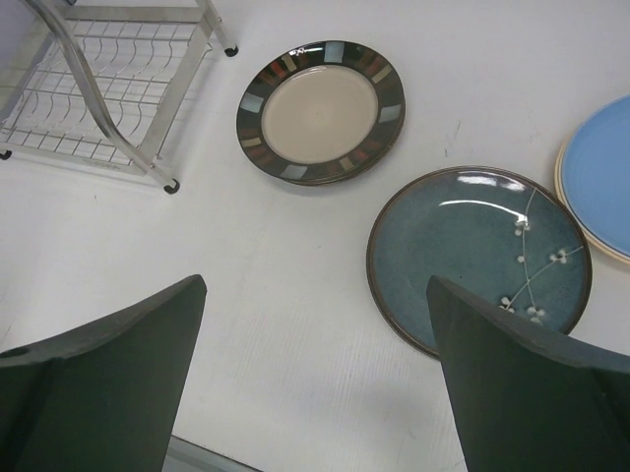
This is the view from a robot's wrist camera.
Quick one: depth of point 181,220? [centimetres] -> 55 centimetres.
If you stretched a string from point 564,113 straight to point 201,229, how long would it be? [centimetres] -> 49 centimetres.
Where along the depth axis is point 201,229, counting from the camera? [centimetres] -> 54 centimetres.
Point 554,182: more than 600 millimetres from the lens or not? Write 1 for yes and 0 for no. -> 0
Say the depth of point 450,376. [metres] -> 0.12 metres.
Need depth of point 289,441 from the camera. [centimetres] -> 42 centimetres.
